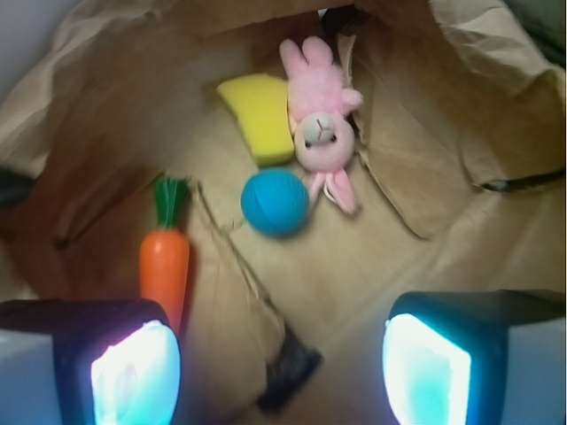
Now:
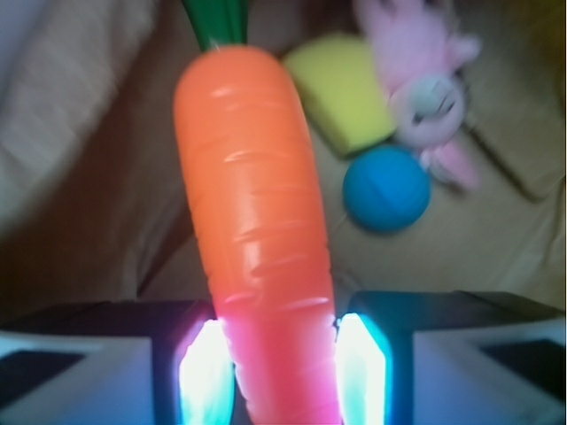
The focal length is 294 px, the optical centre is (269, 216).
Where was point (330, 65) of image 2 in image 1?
[253, 95]
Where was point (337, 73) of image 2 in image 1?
[256, 101]
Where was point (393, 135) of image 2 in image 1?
[295, 156]
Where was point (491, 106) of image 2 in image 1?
[390, 152]
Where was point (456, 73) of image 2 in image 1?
[347, 117]
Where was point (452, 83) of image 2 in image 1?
[339, 122]
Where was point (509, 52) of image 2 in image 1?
[418, 111]
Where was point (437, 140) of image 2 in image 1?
[325, 166]
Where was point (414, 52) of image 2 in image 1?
[314, 95]
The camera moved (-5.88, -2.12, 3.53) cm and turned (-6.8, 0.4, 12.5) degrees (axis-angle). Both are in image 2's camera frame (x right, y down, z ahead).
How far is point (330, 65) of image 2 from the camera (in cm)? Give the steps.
In image 1: (253, 95)
Lens distortion: small
Without the rotation = (253, 95) rotated by (6.8, -0.4, -12.5) degrees = (219, 59)
Parallax in x = 219 - 330 = -111 px
Pixels from centre = 219 - 269 = -50 px
Depth = (focal length * move right - pixels from centre * move ahead) / parallax = (294 * (-5.88) - (-50) * 3.53) / (-111) = (-1728.72 - (-176.5)) / (-111) = -1552.22 / (-111) = 14.0 cm
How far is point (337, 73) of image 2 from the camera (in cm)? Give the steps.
In image 1: (256, 101)
Lens distortion: small
Without the rotation = (256, 101) rotated by (6.8, -0.4, -12.5) degrees = (223, 65)
Parallax in x = 223 - 337 = -114 px
Pixels from centre = 223 - 269 = -46 px
Depth = (focal length * move right - pixels from centre * move ahead) / parallax = (294 * (-5.88) - (-46) * 3.53) / (-114) = (-1728.72 - (-162.38)) / (-114) = -1566.34 / (-114) = 13.7 cm
